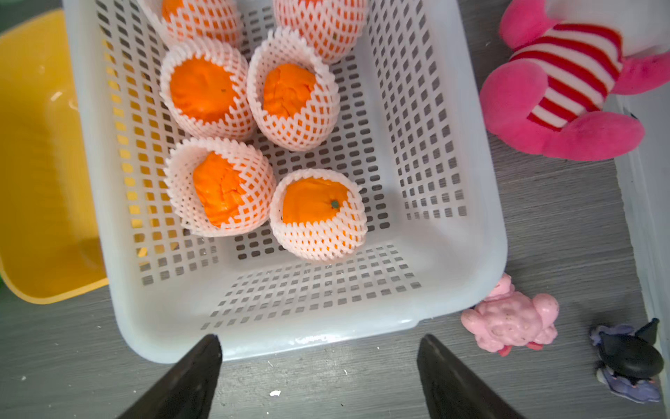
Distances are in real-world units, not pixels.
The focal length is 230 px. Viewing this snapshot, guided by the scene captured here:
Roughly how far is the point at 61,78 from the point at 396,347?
460 millimetres

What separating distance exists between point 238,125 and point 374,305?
0.577 feet

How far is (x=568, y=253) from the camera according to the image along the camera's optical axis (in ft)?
0.74

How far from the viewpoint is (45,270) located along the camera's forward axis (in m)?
0.24

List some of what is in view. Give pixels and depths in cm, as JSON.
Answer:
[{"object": "white basket", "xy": [290, 325], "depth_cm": 16.3}]

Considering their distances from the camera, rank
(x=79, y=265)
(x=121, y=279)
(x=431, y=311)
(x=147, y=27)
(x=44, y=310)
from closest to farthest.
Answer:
(x=431, y=311), (x=121, y=279), (x=147, y=27), (x=79, y=265), (x=44, y=310)

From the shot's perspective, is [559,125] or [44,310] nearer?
[559,125]

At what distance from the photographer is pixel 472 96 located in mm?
143

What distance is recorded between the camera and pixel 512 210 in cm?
23.2

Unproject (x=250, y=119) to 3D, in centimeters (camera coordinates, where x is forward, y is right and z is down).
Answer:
(21.2, -6.5, -7.7)

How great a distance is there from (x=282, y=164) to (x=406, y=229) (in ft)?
0.48

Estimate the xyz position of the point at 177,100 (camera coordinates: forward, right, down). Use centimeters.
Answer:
(18.9, -11.7, -8.4)

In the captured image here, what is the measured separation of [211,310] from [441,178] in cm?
21.1

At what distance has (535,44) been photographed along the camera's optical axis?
0.608ft

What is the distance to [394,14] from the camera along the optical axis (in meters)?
0.20

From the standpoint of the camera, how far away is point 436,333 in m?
0.24

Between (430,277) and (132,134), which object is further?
(132,134)

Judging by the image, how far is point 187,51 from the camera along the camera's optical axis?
0.600ft
